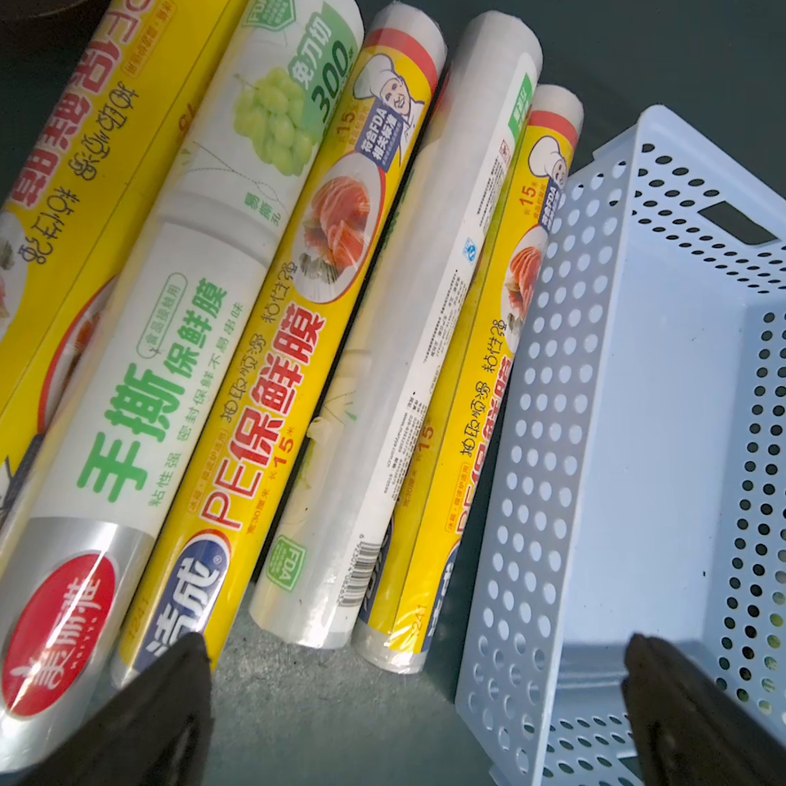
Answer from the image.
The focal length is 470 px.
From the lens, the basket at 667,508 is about thirty-seven centimetres away.
